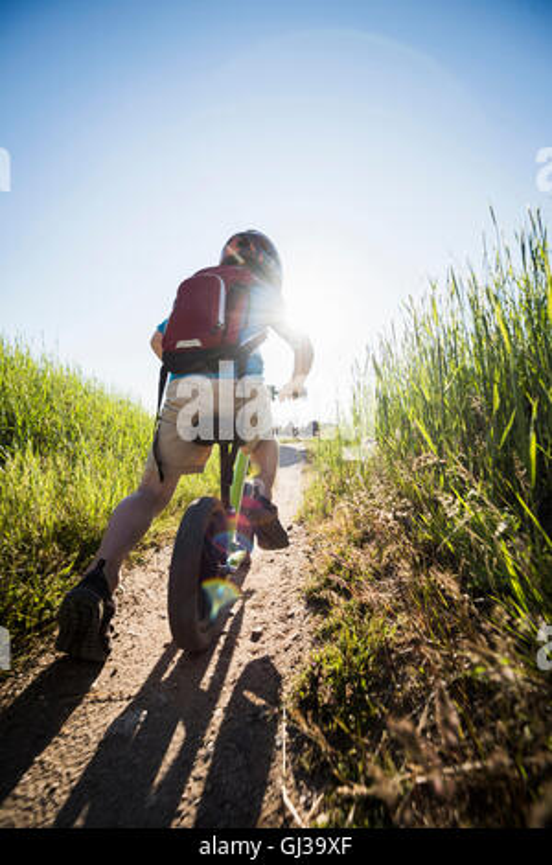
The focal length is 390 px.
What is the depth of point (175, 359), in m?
0.77
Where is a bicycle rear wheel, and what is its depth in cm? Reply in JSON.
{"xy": [194, 575], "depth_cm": 69.7}
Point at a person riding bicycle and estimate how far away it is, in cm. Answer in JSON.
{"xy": [192, 455], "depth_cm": 83.2}
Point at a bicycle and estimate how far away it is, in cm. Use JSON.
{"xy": [210, 554], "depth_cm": 82.6}
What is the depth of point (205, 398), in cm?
79.1
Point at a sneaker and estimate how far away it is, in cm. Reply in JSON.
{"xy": [87, 619], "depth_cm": 68.8}
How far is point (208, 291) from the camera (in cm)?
75.2
